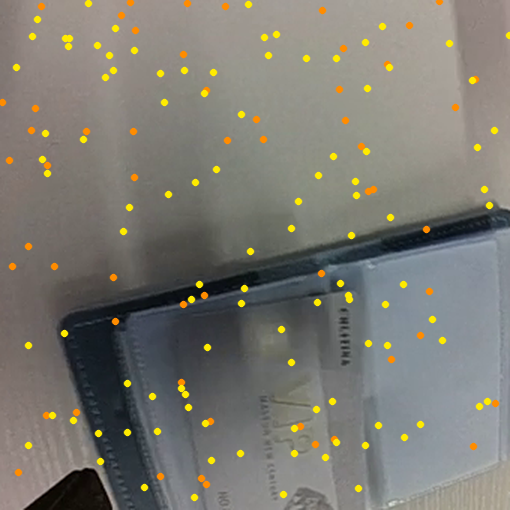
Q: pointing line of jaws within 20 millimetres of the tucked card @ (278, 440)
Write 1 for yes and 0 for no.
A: 0
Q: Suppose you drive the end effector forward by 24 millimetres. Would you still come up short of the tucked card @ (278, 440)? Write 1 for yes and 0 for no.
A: 1
